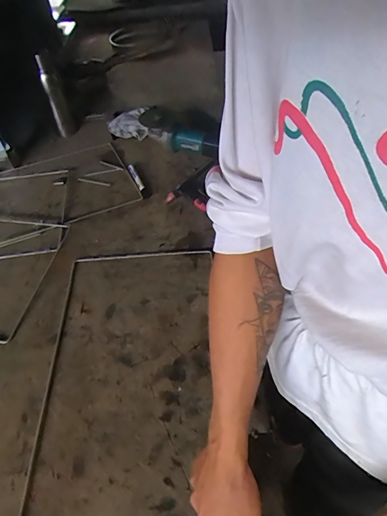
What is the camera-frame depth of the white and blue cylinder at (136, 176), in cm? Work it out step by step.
Edges: (129, 164), (143, 190)
Actual size across the view ≈ 7.8 cm
Apparent size = sqrt((143 - 129)^2 + (190 - 164)^2) = 30 px
Focal length ≈ 360 px
Distance = focal length * actual size / apparent size = 360 * 7.8 / 30 = 93.6 cm
